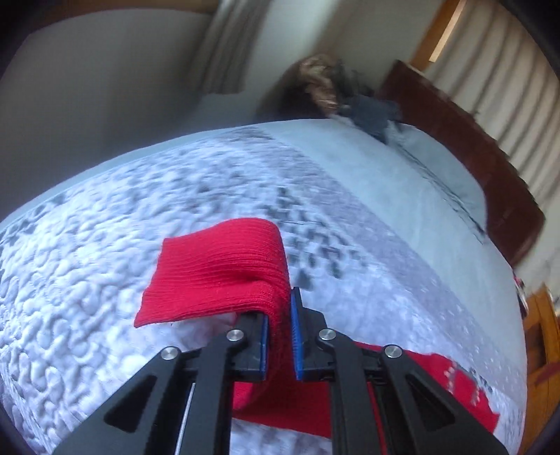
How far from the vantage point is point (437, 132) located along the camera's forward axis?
1.04 meters

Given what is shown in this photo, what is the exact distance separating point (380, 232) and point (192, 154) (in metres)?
0.40

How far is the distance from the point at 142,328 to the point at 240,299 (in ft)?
0.42

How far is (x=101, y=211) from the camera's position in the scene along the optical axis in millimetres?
191

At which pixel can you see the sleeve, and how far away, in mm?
(224, 275), 111 mm

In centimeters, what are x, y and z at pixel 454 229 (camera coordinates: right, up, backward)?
(74.9, 4.0, -69.4)

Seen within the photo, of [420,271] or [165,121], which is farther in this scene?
[165,121]

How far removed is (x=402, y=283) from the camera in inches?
13.81

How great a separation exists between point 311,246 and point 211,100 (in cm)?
94.4

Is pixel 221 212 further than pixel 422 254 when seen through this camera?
No

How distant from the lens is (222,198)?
0.953 ft

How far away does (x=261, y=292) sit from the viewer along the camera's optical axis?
0.327 feet

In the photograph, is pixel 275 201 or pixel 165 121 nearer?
pixel 275 201

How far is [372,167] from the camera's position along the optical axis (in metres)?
0.65

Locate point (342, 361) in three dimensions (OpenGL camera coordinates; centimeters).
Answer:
(2.1, -4.0, -6.0)

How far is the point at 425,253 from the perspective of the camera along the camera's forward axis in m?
0.47

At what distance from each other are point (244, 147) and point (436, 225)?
0.68 m

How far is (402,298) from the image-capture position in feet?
1.07
